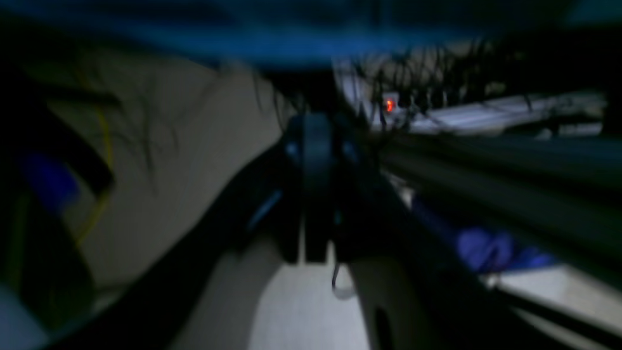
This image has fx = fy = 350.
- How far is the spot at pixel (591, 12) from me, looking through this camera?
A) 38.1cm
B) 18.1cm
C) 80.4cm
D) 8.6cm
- B) 18.1cm
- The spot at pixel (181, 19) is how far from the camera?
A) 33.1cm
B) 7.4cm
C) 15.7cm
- C) 15.7cm
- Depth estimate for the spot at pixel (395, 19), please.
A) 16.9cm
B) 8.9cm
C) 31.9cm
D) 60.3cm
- A) 16.9cm
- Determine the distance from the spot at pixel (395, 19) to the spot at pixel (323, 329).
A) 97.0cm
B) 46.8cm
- A) 97.0cm
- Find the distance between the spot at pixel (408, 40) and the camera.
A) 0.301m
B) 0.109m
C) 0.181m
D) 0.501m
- C) 0.181m
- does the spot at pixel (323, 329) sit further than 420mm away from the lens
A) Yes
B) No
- A) Yes
